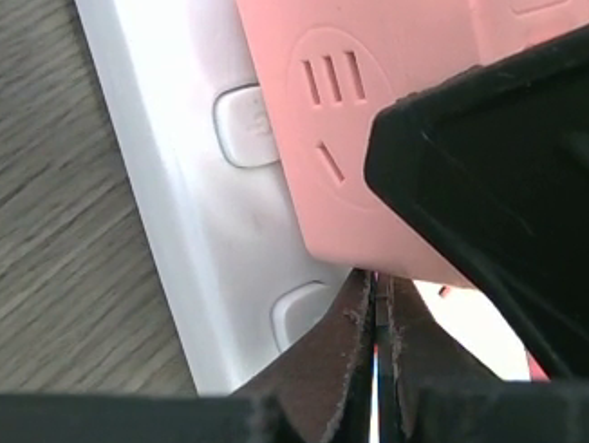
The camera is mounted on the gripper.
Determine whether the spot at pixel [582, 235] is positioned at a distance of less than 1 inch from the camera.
No.

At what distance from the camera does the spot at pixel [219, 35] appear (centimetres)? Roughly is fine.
14

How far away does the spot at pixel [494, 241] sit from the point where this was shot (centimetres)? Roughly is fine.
9

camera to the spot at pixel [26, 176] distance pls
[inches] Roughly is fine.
6

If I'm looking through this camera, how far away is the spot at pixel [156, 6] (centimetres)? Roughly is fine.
13

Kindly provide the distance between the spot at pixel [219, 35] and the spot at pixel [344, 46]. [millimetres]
37

